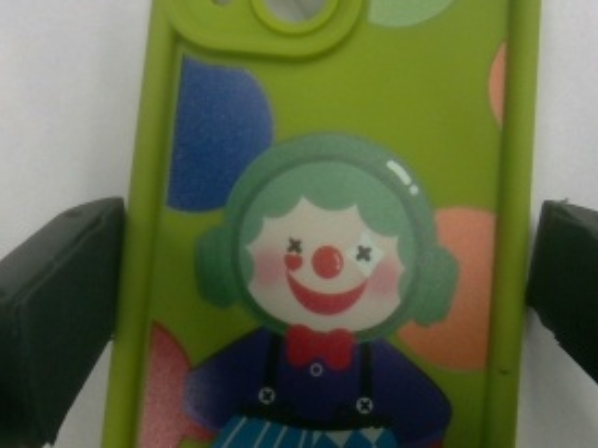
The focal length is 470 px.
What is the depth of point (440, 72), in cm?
9.3
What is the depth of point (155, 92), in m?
0.093
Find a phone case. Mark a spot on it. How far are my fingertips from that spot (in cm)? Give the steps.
Where the fingertips would meet: pixel (321, 214), depth: about 11.2 cm
Phone case: pixel (327, 227), depth: about 9.1 cm
Forward = object depth - fingertip depth = 9.1 - 11.2 = -2.1 cm
Right of the fingertips: about -0.1 cm
Down from the fingertips: about 0.1 cm
Straight-line distance = sqrt(forward^2 + right^2 + down^2) = sqrt((-2.1)^2 + (-0.1)^2 + 0.1^2) = 2.1 cm
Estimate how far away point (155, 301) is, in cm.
8.2
